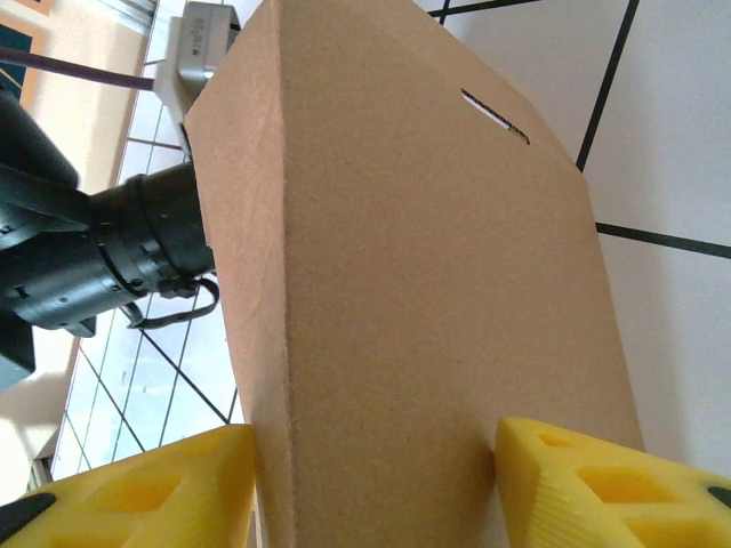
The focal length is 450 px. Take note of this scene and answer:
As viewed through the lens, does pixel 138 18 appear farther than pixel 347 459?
Yes

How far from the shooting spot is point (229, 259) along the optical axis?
0.091 meters

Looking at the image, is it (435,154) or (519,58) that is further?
(519,58)

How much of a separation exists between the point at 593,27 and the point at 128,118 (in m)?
0.675

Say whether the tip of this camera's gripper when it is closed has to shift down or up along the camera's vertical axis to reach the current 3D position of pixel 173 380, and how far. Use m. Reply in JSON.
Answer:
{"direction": "down", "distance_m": 0.062}

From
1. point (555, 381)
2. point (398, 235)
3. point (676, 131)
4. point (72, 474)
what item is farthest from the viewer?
point (72, 474)

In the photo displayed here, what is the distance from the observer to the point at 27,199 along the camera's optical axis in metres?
0.175

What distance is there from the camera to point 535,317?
4.71 inches

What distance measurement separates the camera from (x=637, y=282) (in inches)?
6.60

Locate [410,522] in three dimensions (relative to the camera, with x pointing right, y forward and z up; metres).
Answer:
(0.007, 0.072, -0.039)

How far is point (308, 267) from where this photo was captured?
7.0 centimetres

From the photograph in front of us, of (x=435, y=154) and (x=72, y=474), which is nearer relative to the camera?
(x=435, y=154)

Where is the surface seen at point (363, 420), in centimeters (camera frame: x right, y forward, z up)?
(0.0, 7.1, -2.2)

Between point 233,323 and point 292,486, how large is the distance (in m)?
0.037

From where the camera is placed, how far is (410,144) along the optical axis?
9.5cm

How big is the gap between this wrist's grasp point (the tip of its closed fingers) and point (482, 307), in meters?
0.038

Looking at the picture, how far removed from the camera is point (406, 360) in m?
0.080

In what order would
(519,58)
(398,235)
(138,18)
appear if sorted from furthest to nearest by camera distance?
(138,18), (519,58), (398,235)

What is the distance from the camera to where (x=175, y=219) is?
0.208 m

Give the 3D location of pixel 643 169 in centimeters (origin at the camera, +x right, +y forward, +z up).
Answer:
(10.6, 17.1, 4.2)

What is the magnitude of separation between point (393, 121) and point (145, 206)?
0.516 feet

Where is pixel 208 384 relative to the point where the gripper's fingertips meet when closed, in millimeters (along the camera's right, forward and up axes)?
(-133, 284, -54)

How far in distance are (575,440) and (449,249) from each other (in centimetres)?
4.3

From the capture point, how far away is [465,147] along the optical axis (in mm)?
112

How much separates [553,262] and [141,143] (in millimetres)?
572

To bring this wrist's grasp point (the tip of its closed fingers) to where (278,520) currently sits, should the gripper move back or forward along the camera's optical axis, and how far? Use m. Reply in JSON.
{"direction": "back", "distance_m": 0.027}

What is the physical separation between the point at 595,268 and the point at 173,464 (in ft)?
0.503
